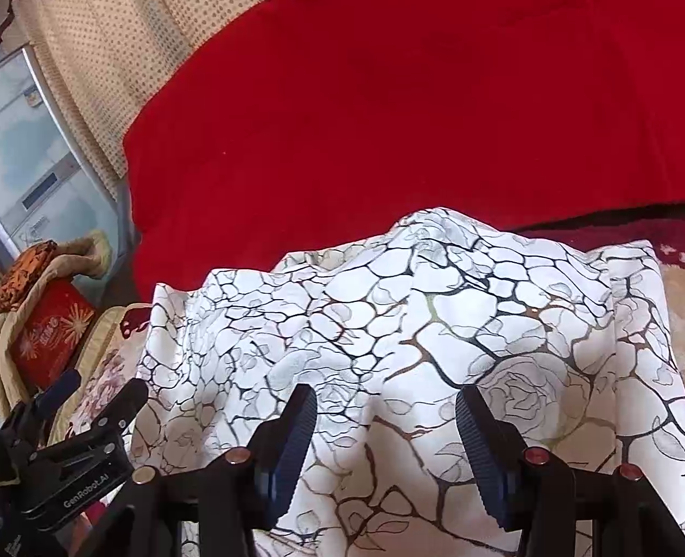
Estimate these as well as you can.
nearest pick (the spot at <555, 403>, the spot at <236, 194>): spot at <555, 403>
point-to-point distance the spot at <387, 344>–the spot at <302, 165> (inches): 14.3
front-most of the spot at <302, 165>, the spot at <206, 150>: spot at <302, 165>
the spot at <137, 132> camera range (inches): 30.3
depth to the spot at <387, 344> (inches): 7.7
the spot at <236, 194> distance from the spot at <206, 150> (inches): 5.7
